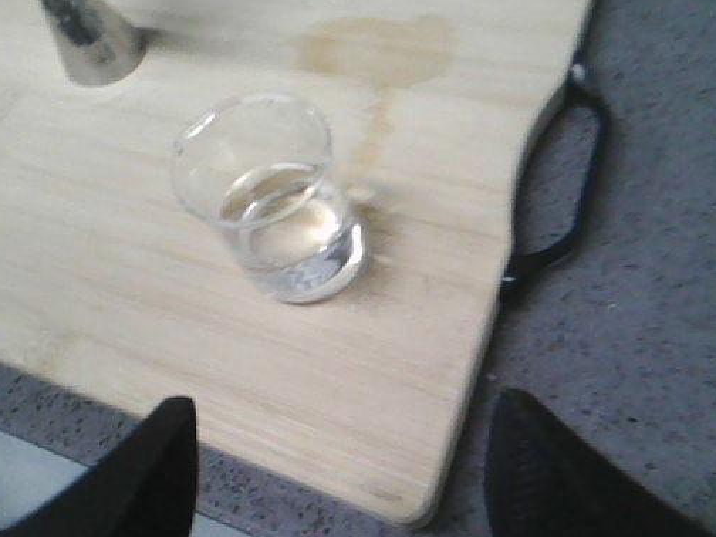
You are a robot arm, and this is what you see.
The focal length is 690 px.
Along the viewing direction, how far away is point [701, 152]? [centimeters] 26.2
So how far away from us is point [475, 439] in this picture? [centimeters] 22.7
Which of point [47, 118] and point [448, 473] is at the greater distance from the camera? point [47, 118]
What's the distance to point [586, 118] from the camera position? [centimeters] 27.7
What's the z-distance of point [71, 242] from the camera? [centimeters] 27.8
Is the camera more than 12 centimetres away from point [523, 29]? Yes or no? Yes.
